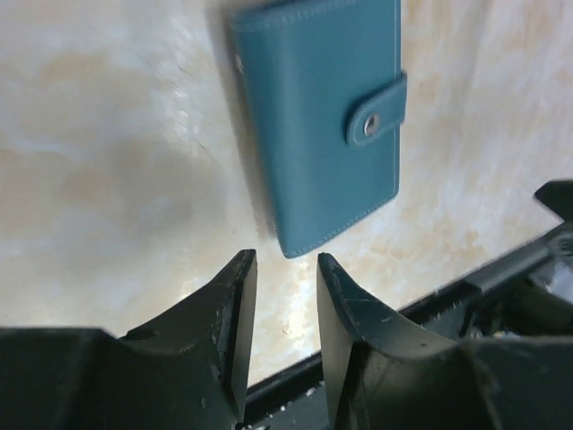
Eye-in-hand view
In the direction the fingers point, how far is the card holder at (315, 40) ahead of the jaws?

6 centimetres

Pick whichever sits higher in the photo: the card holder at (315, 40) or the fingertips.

the card holder at (315, 40)

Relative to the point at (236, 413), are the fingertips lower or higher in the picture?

higher

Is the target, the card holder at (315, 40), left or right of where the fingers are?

right

